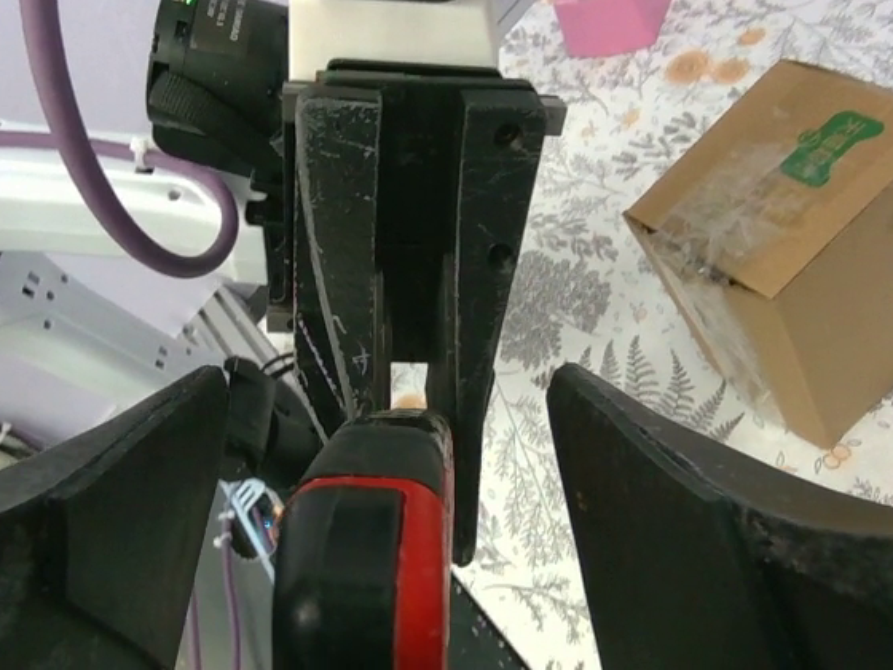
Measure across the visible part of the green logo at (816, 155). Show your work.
Physical size ≈ 4.1 cm
Edge pixels: (792, 178), (860, 115)
Size in pixels = √((860 - 792)² + (178 - 115)²) = 93 px
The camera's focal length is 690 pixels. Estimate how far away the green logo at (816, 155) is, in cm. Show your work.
Distance from the camera = focal length × physical size / size in pixels = 690 × 4.1 / 93 = 30.4 cm
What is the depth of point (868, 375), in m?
0.38
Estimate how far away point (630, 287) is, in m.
0.55
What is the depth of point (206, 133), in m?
0.27
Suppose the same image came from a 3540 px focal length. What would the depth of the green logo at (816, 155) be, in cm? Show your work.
Distance from the camera = focal length × physical size / size in pixels = 3540 × 4.1 / 93 = 156.1 cm
